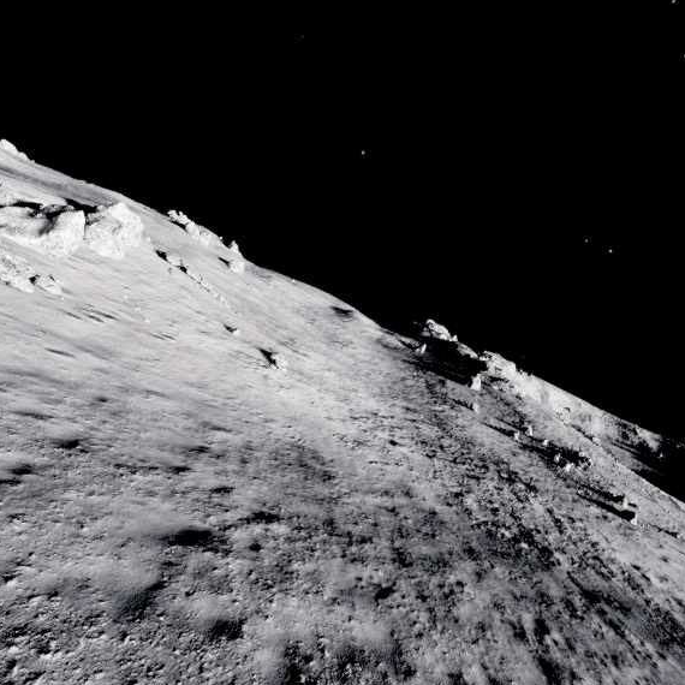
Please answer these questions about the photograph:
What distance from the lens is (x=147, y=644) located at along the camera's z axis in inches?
173

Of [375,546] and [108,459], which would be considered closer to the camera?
[108,459]

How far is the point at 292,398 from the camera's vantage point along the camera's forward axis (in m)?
22.2

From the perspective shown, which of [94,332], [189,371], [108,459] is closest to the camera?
[108,459]

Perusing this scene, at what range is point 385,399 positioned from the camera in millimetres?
41105

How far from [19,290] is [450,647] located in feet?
52.8

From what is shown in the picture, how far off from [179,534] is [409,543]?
744 centimetres

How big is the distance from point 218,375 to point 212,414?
15.4ft

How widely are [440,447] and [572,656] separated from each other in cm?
2116

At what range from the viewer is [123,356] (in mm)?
13831

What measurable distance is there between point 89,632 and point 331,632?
3.51 m

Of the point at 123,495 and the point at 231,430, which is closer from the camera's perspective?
the point at 123,495

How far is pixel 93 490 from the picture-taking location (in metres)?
6.55

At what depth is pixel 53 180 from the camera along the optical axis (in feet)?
178

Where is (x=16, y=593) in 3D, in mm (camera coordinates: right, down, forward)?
(-3565, 2743, 4210)

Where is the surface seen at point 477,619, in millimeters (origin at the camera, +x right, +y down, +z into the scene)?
(3133, 6425, 8918)

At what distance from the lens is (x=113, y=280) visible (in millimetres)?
20465

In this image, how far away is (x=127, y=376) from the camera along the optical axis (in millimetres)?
12504

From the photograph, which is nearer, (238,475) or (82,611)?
(82,611)

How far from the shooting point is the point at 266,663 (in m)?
4.91

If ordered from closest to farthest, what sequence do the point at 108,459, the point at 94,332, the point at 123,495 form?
1. the point at 123,495
2. the point at 108,459
3. the point at 94,332

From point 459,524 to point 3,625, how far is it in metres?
15.4

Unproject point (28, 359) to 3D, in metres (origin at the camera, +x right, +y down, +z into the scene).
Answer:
(-7.94, 0.45, 9.72)
